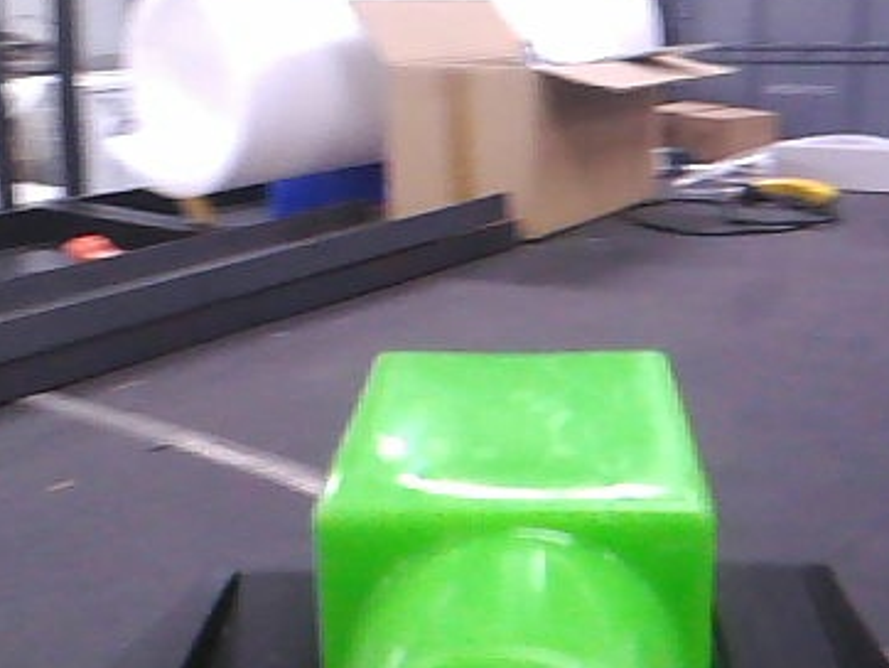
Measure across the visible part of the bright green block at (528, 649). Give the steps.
True size ≈ 3.1 cm
Edge pixels: (323, 646), (708, 653)
Apparent size = √((708 − 323)² + (653 − 646)²) = 385 px
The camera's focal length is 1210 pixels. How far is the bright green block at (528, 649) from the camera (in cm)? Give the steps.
Depth = focal length × true size / apparent size = 1210 × 3.1 / 385 = 9.7 cm
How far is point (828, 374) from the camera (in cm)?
116.8
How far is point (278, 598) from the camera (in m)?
0.115
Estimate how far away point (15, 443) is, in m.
1.057
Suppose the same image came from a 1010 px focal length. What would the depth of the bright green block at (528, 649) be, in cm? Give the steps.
Depth = focal length × true size / apparent size = 1010 × 3.1 / 385 = 8.1 cm
